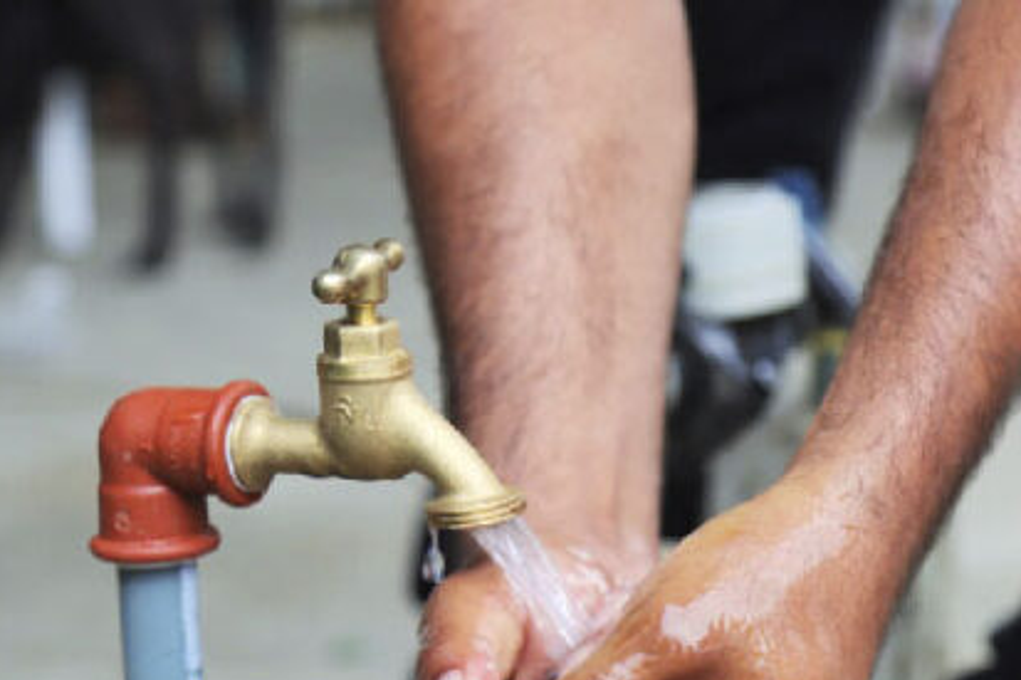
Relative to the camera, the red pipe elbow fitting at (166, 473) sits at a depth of 31.7 inches.
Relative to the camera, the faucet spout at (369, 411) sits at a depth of 30.8 inches.
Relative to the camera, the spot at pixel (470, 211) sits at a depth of 35.6 inches.
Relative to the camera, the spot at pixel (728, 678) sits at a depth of 30.3 inches.
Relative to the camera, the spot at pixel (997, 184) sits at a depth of 34.1 inches.
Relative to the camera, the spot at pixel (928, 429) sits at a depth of 32.9 inches.
